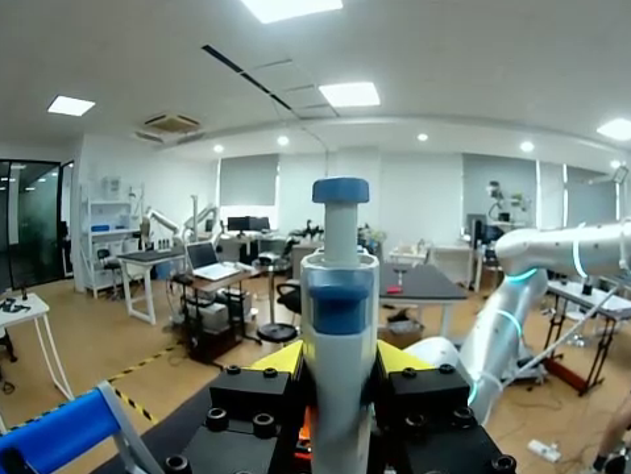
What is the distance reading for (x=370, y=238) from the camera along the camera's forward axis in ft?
13.006

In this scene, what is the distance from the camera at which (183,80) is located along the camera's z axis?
2363 mm

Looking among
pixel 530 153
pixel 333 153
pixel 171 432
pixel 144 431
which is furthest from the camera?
pixel 333 153

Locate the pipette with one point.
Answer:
(337, 286)

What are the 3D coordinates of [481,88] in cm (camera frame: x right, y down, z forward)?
(168.3, -155.6, 222.7)

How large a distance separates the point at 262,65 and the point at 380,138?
2.678 m

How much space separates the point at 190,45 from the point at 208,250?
1.810 meters

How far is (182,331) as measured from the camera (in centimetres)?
264.4

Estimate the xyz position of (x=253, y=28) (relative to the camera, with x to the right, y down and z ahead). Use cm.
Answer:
(-49.3, -154.4, 161.8)

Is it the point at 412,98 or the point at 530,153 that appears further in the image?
the point at 530,153

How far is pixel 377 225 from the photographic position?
5193 mm

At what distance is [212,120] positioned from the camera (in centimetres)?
375.3

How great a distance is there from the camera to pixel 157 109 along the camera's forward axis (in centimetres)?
302.3

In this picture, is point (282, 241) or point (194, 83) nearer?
point (194, 83)

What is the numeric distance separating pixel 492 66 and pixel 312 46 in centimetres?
156.7

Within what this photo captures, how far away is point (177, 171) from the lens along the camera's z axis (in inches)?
208.01

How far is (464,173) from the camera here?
466.5 centimetres

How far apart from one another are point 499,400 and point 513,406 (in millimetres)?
118
